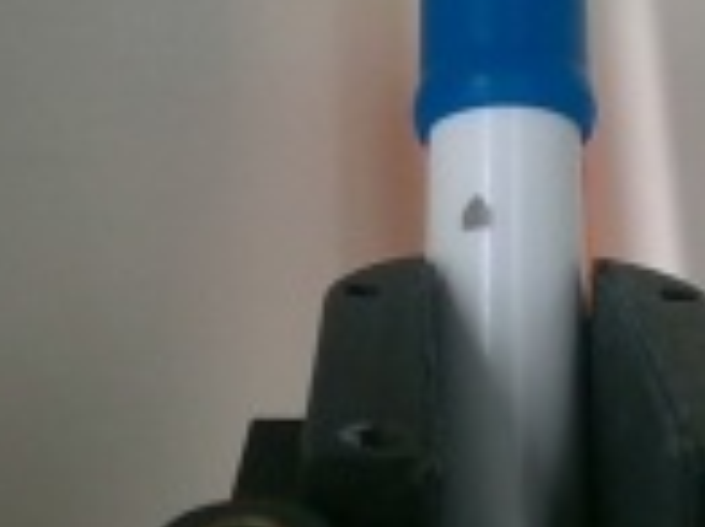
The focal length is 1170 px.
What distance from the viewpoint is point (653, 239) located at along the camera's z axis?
181mm

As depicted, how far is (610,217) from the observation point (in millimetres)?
183

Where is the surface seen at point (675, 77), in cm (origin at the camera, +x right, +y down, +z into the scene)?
(5.1, -2.9, 18.2)

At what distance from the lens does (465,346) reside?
10.0 cm

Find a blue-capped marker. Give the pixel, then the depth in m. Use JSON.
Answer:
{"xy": [503, 110], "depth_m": 0.111}

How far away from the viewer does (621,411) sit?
8.8cm

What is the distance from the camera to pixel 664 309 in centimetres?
9.3

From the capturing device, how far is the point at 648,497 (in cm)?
7.9

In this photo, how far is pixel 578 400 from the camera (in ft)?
0.320

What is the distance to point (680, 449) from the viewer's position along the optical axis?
0.241ft

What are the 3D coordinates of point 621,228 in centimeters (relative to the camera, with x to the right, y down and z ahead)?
(4.2, -0.5, 18.2)
